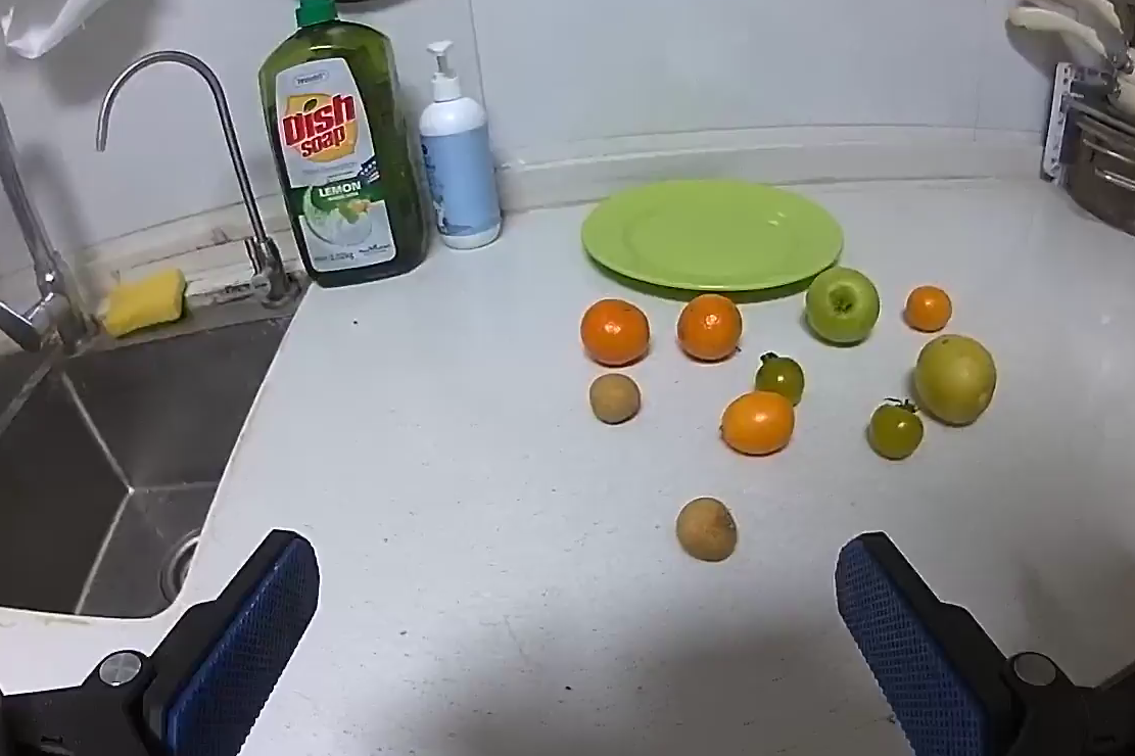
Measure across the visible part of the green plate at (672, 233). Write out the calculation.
Actual size ≈ 21.9 cm
Opposite edges: (582, 235), (842, 235)
Size in the image = 842 − 582 = 260 px
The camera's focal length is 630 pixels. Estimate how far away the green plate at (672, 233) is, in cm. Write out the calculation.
Distance = focal length × actual size ÷ size in the image = 630 × 21.9 ÷ 260 = 53.1 cm
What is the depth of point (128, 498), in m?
0.603
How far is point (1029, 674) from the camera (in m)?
0.061
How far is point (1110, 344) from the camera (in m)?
0.359
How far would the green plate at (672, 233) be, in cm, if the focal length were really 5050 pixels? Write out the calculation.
Distance = focal length × actual size ÷ size in the image = 5050 × 21.9 ÷ 260 = 425.4 cm
